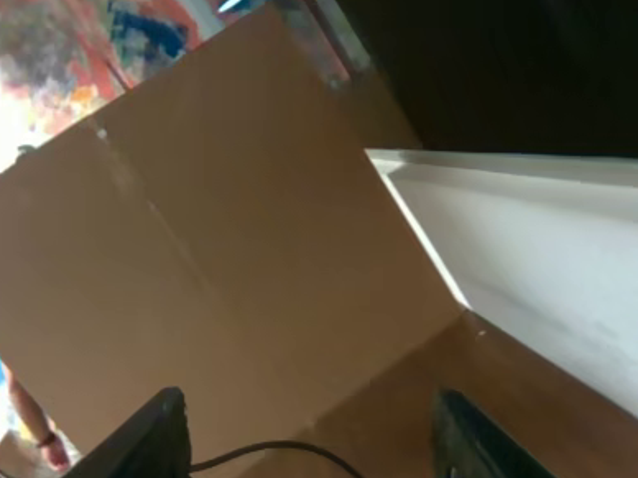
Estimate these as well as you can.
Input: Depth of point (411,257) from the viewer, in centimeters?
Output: 112.4
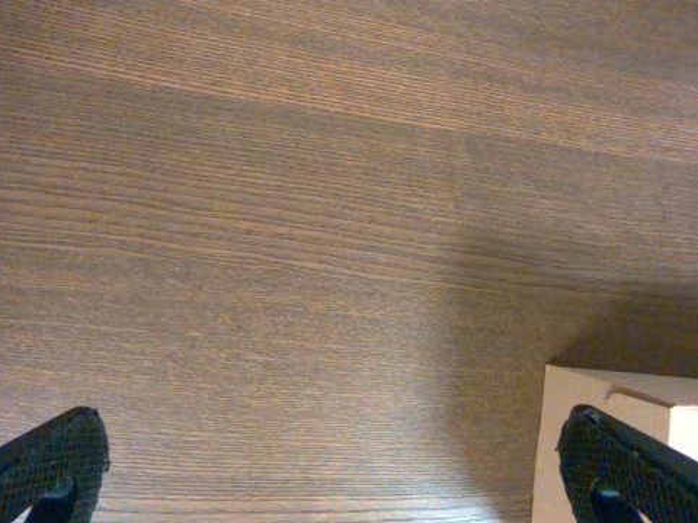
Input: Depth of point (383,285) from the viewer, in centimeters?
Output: 30.4
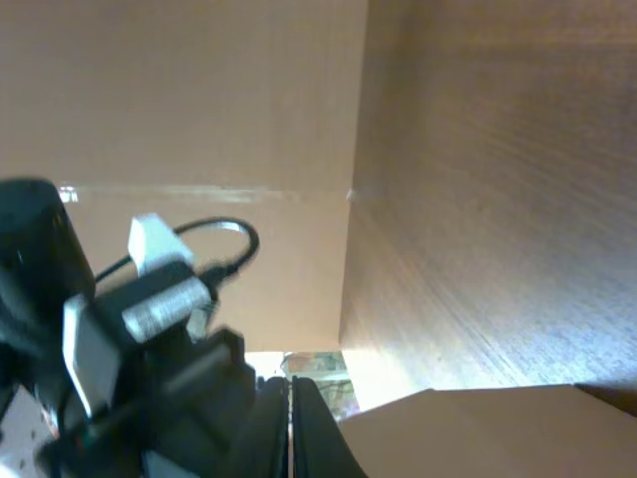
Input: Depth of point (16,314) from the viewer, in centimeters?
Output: 18.8
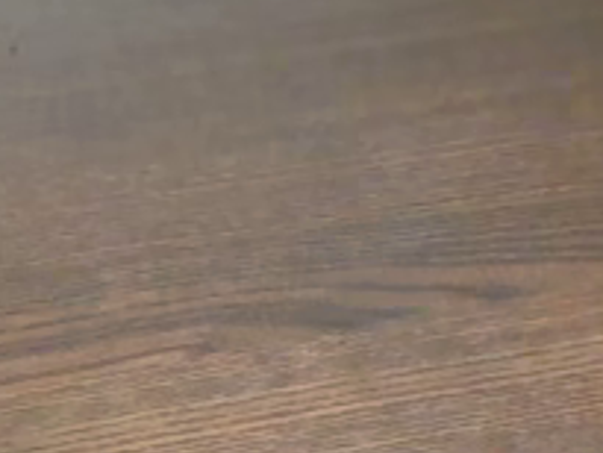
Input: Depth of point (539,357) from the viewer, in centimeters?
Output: 30.0
